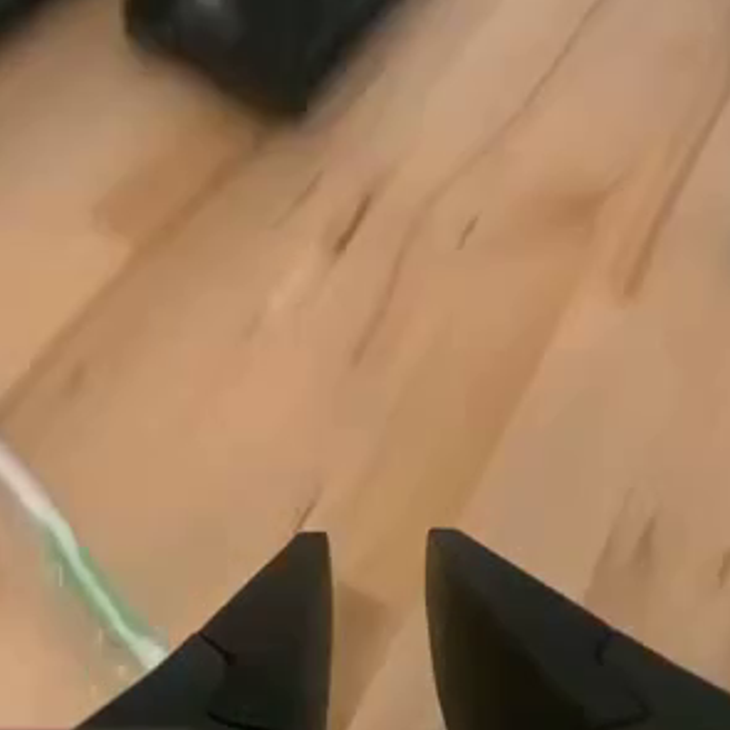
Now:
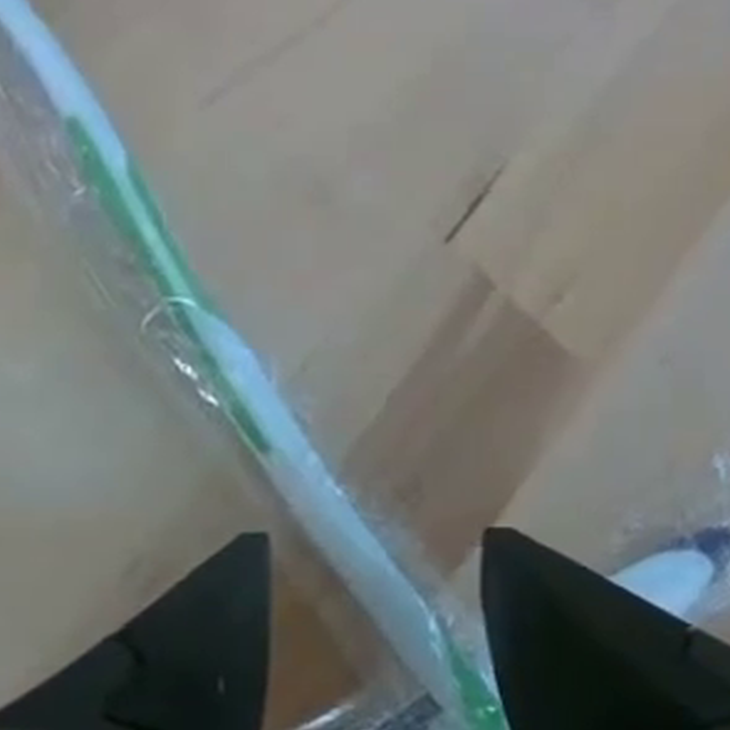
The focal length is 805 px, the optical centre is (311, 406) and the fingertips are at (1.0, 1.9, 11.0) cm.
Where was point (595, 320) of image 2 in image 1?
[397, 578]
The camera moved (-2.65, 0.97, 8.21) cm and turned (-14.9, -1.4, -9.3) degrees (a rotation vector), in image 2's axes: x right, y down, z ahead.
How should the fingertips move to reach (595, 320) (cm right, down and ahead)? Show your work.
In image 1: (397, 578)
Lens distortion: small
Without the rotation = (397, 578) rotated by (14.9, 1.4, 9.3) degrees = (403, 380)
Parallax in x = 403 - 595 = -192 px
Pixels from centre = 403 - 311 = 92 px
Depth = (focal length * move right - pixels from centre * move ahead) / parallax = (805 * (-2.65) - 92 * 8.21) / (-192) = (-2133.25 - 755.32) / (-192) = -2888.57 / (-192) = 15.0 cm
Right of the camera = (x - centre x) * depth / focal length = (595 - 311) * 15.0 / 805 = 5.3 cm
Down from the camera = (y - centre y) * depth / focal length = (320 - 406) * 15.0 / 805 = -1.6 cm
From the fingertips = (right, down, depth) - fingertips = (5.3, -1.6, 15.0) - (1.0, 1.9, 11.0) = (4.3, -3.5, 4.0) cm
If I closed now, would that point be between the fingertips? no
